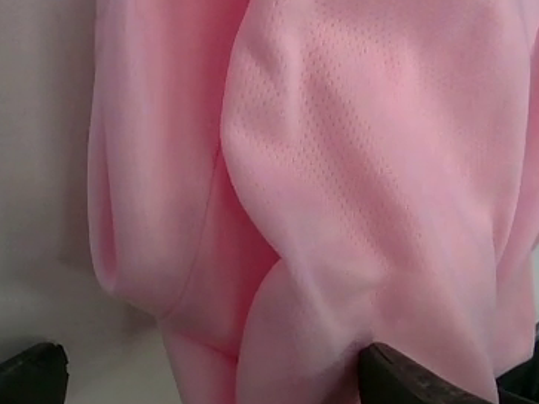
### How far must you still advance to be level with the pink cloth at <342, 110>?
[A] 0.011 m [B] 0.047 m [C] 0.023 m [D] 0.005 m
C

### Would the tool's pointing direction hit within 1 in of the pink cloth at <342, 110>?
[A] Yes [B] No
B

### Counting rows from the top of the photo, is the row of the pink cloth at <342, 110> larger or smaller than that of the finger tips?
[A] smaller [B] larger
A

